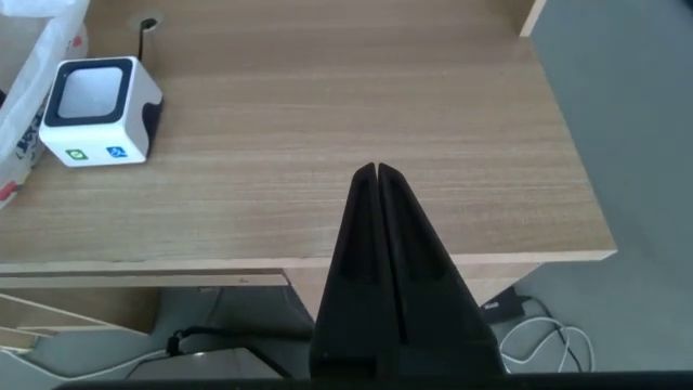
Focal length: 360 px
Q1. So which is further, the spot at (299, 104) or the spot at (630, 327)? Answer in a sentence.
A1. Of the spot at (299, 104) and the spot at (630, 327), the more remote from the camera is the spot at (630, 327).

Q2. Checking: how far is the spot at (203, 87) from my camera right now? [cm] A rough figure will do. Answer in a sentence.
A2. From where the picture was taken, the spot at (203, 87) is about 47 cm away.

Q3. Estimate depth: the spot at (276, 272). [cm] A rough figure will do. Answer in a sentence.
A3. In this image, the depth of the spot at (276, 272) is roughly 41 cm.

